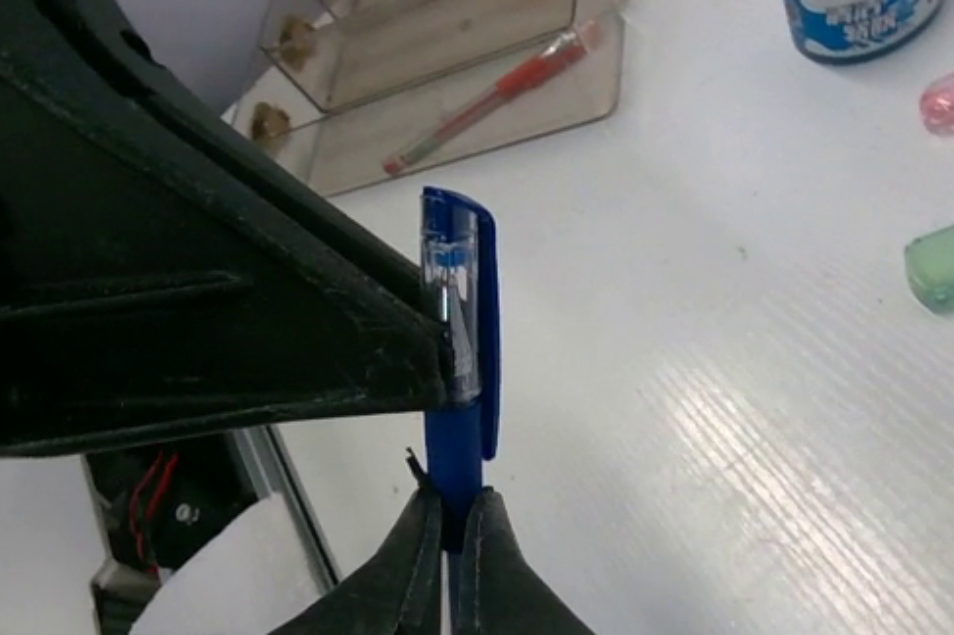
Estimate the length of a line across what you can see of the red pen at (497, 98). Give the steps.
True size ≈ 14.5 cm
Endpoints: (388, 174), (596, 30)
Size in the image = √((596 - 388)² + (174 - 30)²) = 253 px
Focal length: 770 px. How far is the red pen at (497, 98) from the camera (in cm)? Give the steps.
Depth = focal length × true size / size in the image = 770 × 14.5 / 253 = 44.1 cm
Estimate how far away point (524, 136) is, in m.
0.427
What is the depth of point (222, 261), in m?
0.122
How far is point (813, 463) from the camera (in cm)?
28.3
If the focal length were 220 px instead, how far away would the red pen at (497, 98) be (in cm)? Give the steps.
Depth = focal length × true size / size in the image = 220 × 14.5 / 253 = 12.6 cm
